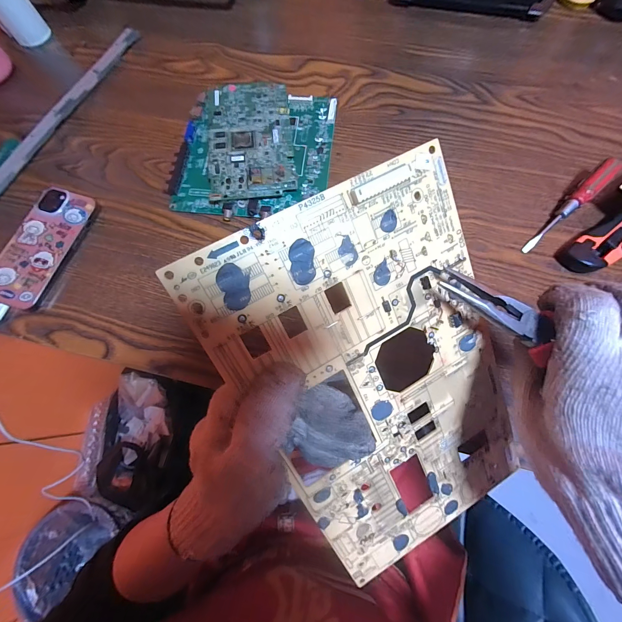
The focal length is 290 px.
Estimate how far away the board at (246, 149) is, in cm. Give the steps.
Edges: (252, 83), (252, 198)
True size ≈ 14.4 cm
Size in pixels = 198 - 83 = 115 px
Depth = focal length * true size / size in pixels = 290 * 14.4 / 115 = 36.3 cm
